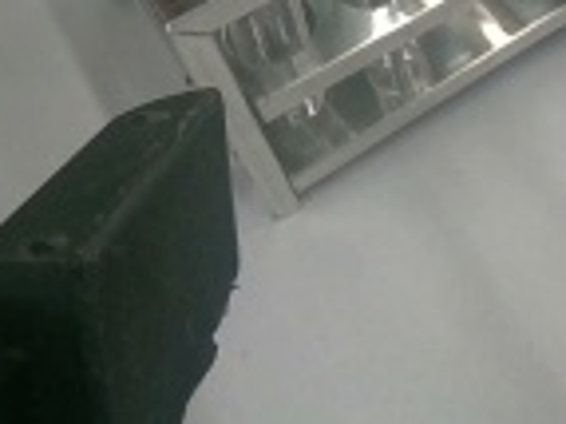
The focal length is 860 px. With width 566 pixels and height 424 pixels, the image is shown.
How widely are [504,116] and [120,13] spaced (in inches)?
4.33

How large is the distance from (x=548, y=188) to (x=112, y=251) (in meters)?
0.14

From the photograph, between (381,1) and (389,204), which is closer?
(381,1)

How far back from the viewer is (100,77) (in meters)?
0.24

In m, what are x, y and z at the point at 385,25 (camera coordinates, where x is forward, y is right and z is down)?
(0.172, 0.021, -0.038)

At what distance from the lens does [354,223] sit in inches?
7.86

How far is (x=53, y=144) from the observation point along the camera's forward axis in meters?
0.23

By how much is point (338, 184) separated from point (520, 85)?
0.05m

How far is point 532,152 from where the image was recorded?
196mm

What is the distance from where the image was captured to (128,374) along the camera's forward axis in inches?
3.11

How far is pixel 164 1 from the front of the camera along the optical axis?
14.5 centimetres

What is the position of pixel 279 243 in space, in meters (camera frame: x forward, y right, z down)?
(0.202, 0.000, 0.007)

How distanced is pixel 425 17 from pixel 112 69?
0.318 feet

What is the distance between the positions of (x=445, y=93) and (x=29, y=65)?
11.4cm

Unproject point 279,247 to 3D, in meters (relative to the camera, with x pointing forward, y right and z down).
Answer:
(0.202, 0.000, 0.008)

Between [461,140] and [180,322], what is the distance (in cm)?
12.8

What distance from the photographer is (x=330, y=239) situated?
199mm

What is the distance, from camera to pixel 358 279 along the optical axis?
0.635 ft

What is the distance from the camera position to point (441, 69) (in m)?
0.20
